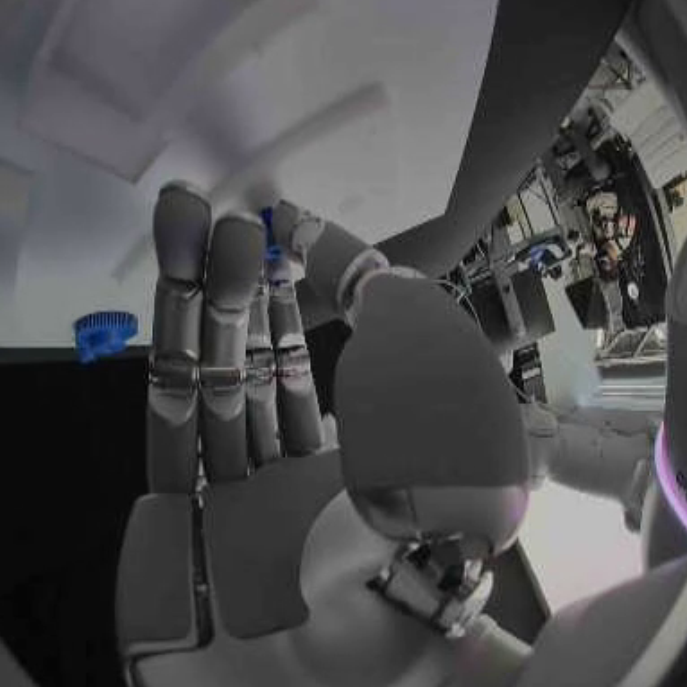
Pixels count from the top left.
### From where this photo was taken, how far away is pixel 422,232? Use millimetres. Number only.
257

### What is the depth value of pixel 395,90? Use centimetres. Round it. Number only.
8

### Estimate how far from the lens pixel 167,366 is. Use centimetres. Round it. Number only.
7

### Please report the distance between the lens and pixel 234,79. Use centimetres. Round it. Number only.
5

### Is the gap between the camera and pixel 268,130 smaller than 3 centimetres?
No

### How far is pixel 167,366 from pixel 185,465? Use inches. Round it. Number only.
1

